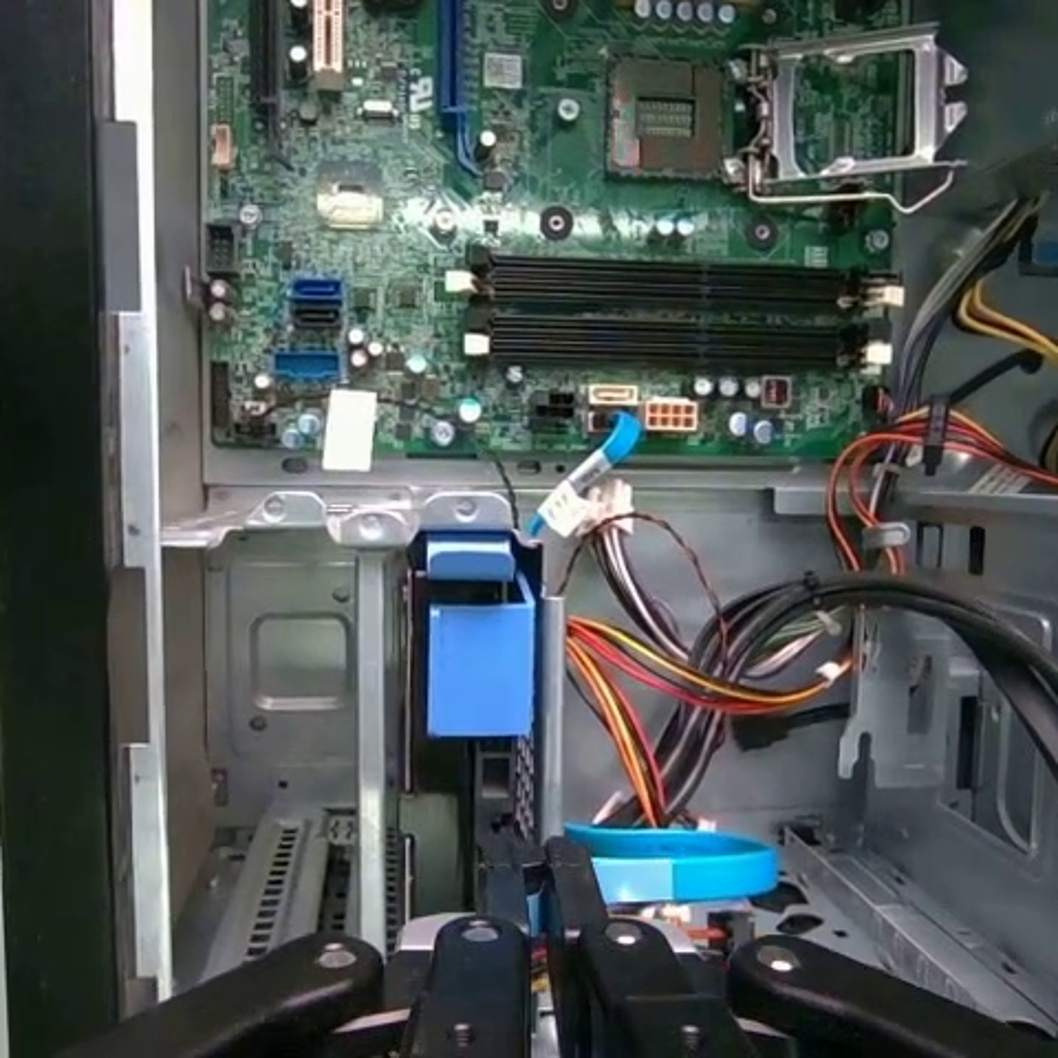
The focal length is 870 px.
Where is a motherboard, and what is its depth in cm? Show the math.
Pixel: (483, 219)
Edges: (203, 229), (891, 229)
Apparent size = 891 − 203 = 688 px
Real size ≈ 24.3 cm
Depth = focal length × real size ÷ apparent size = 870 × 24.3 ÷ 688 = 30.7 cm
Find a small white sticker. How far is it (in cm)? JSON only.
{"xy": [351, 424], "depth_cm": 24.5}
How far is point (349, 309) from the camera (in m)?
0.30
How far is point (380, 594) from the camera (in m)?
0.17
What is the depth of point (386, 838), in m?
0.18
